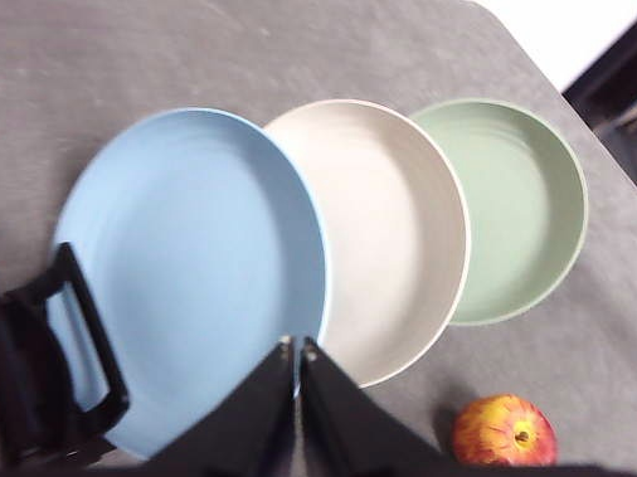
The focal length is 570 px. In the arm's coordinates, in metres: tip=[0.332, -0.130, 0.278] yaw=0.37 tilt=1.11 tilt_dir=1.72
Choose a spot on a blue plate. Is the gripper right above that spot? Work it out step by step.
Blue plate: pixel (194, 268)
Spot straight below the gripper: below the image
Error right in the image ≈ 0.007 m
Error up in the image ≈ 0.148 m
Image right, in the arm's axes = (cos(yaw), sin(yaw)) = (cos(0.37), sin(0.37)) = (0.932, 0.362)
Image up, in the arm's axes = (-sin(yaw), cos(yaw)) = (-0.362, 0.932)
Move = error right * image right + error up * image up = 0.007 * (0.932, 0.362) + 0.148 * (-0.362, 0.932) = (-0.047, 0.140) m
Goal = tip + move = (0.332, -0.130) + (-0.047, 0.140) = (0.285, 0.010) m
Distance to move = sqrt((-0.047)^2 + 0.140^2) = 0.148 m
Lined up (within 0.02 m)? 0.148 >= 0.02, so no
